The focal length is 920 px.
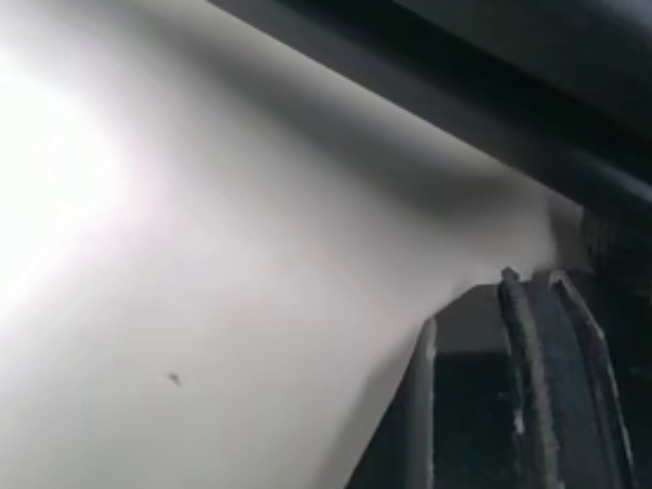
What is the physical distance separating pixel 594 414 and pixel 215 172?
53 millimetres

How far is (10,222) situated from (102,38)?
23 mm

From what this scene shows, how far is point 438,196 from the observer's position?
10.1 cm

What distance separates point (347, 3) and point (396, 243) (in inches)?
1.29

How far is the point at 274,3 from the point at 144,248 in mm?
35

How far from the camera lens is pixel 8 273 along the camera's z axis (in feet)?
0.33

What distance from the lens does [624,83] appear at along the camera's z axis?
5.8 centimetres

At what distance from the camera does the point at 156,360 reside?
97mm

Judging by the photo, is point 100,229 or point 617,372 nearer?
point 617,372

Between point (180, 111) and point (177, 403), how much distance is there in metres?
0.03

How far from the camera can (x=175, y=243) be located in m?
0.10

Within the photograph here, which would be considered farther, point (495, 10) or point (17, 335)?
point (17, 335)

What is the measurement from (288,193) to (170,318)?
0.02m

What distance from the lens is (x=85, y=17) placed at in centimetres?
10.9

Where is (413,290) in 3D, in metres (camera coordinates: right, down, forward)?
(0.009, 0.005, 0.098)

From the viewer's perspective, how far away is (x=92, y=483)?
94mm

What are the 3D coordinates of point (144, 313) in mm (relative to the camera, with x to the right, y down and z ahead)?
(-18, 7, 98)

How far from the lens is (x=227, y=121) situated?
10.4 cm

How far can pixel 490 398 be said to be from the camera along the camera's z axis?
2.62 inches

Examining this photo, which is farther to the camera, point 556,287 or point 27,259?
point 27,259

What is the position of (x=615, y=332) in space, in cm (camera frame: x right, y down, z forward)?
(2.3, 0.7, 7.1)
